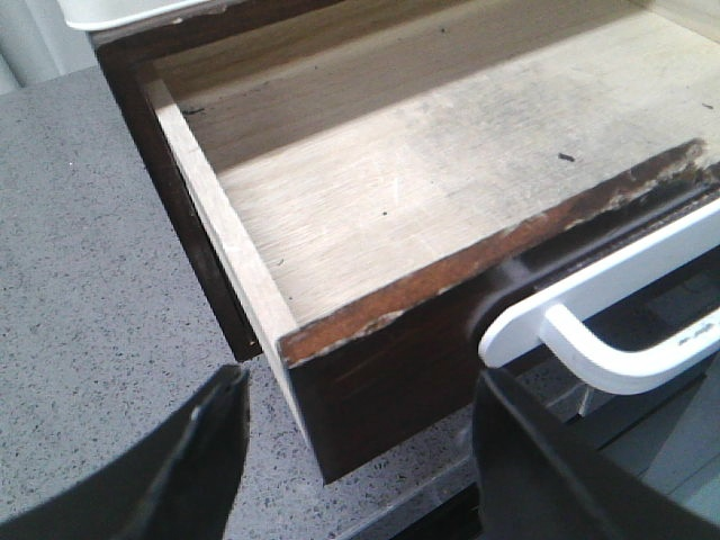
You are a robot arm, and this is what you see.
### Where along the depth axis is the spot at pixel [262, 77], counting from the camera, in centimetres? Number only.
33.3

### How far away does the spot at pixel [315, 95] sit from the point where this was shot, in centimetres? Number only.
33.1

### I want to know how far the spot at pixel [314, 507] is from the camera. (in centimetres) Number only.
28.8

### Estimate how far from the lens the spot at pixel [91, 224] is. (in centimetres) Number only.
46.3

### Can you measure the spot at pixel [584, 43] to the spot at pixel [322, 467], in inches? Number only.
12.5

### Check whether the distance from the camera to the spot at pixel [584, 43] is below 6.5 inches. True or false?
false

